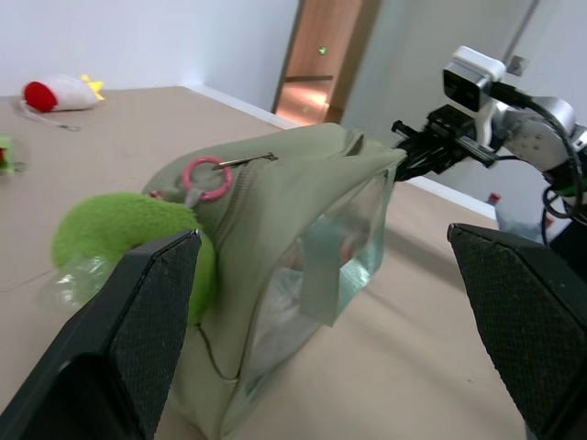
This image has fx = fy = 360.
- I need to know which of the keychain seen at (118, 235) and pixel (364, 243) is farther from the camera.
- Pixel (364, 243)
- What is the depth value of pixel (401, 151) (mm)?
- 280 mm
- Pixel (542, 151): more than 200 mm from the lens or not? True or false?
- True
- Can you tell how far pixel (556, 377) is from the camera (mm)?
- 61 mm
- Tell me the distance between pixel (115, 294) and the keychain seen at (118, 235). I need it in mm.
- 91 mm
